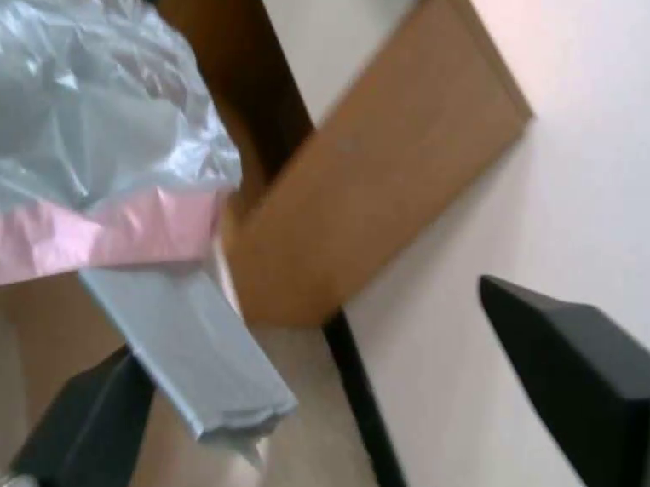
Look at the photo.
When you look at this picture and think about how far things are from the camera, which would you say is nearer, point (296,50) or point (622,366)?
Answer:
Point (622,366).
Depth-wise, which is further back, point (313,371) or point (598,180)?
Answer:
Point (313,371).
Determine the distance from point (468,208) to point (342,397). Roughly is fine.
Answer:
32 cm.
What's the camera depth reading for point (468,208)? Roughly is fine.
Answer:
65 cm.
